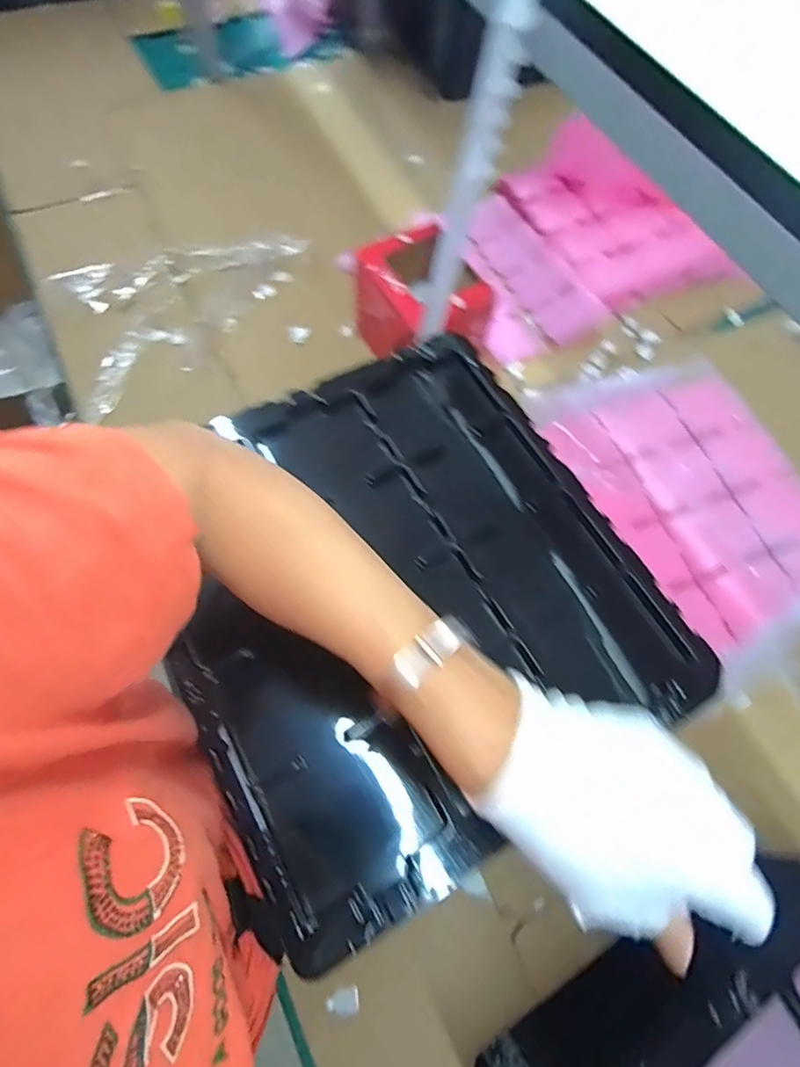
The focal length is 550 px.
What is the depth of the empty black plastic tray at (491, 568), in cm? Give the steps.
Endpoints: (236, 911), (662, 591)
Physical size: about 40.4 cm
Size in the image = sqrt((662 - 236)^2 + (911 - 591)^2) = 533 px
Distance = focal length * physical size / size in the image = 550 * 40.4 / 533 = 41.7 cm
